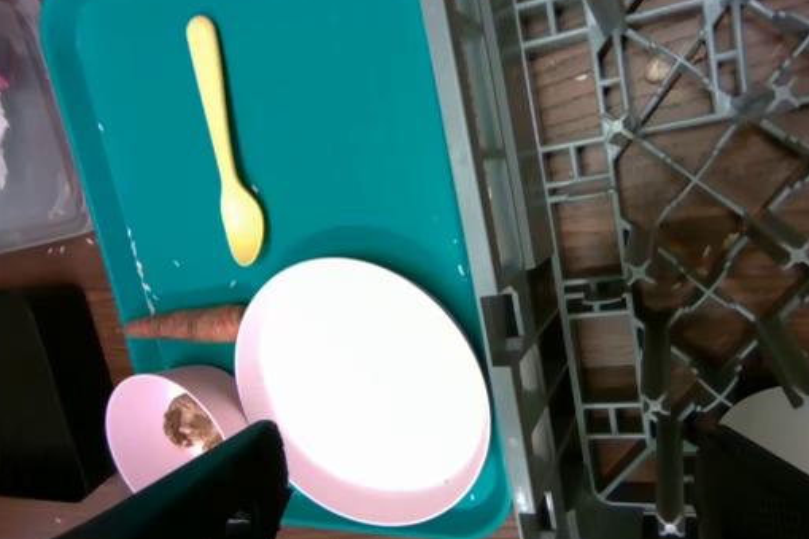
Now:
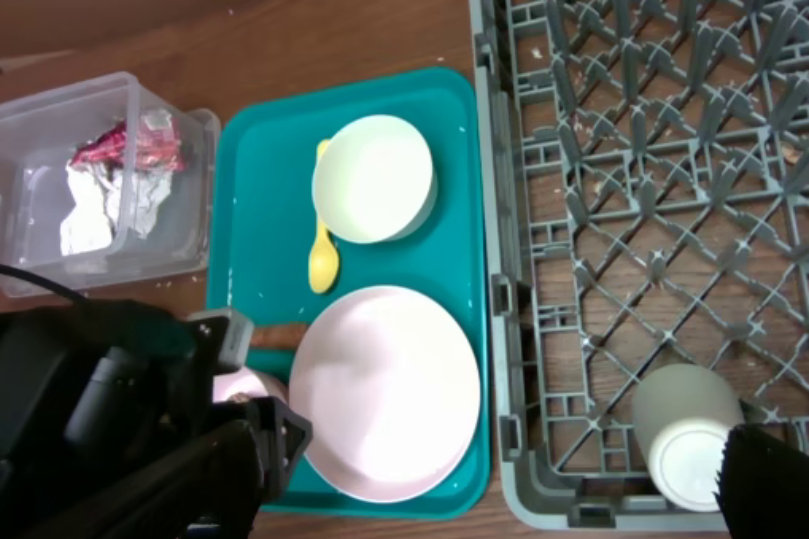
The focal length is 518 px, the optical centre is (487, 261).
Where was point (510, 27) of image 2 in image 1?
out of view
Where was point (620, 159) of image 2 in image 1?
[697, 13]
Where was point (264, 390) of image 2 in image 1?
[208, 399]
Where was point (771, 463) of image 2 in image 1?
on the gripper
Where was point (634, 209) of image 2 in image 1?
[723, 112]
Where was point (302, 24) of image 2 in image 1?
out of view
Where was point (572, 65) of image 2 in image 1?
out of view
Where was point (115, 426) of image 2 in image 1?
out of view
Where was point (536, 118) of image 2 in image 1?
out of view
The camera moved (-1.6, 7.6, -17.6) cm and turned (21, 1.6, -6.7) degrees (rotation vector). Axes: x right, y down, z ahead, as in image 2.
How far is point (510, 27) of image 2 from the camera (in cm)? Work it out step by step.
In image 1: out of view, so can't triangulate
Estimated depth ≈ 47.5 cm
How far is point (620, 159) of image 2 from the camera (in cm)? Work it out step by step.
In image 1: (697, 13)
Lens distortion: small
Corrected for the turn = (697, 13) rotated by (-21, -1.6, 6.7) degrees = (677, 242)
Disparity in y = 242 - 159 = 83 px
Pixels from centre = 242 - 261 = -19 px
Depth = (focal length × move down - pixels from centre × move ahead) / disparity = (518 × 7.6 - (-19) × (-17.6)) / 83 = (3936.8 - 334.4) / 83 = 3602.4 / 83 = 43.4 cm
